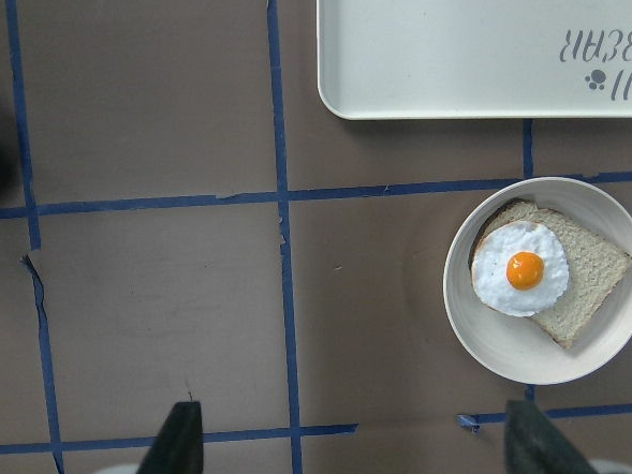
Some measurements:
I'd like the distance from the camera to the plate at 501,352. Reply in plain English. Somewhere near 19.4 in.
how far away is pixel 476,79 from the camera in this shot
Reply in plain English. About 18.7 in.
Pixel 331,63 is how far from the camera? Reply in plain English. 18.5 in, roughly.
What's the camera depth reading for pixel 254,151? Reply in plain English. Roughly 18.8 in.
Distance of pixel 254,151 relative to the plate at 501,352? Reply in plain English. The distance is about 12.3 in.
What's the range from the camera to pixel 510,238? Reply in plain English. Its depth is about 18.4 in.
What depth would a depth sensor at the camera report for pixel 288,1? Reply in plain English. The depth is 18.3 in.
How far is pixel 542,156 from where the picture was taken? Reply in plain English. Roughly 19.2 in.
